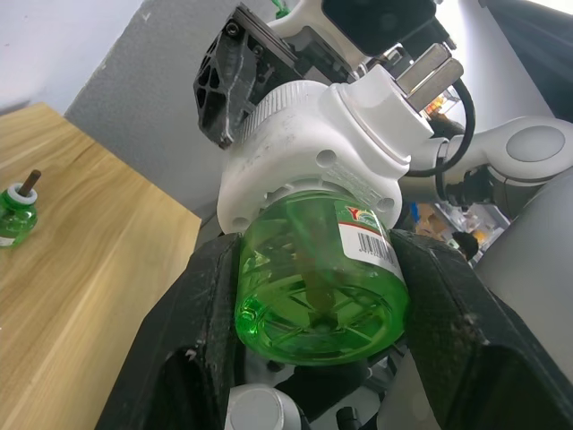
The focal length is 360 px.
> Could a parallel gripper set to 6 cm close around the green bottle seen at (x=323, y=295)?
Yes.
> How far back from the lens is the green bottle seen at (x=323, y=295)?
It's about 77 mm away.
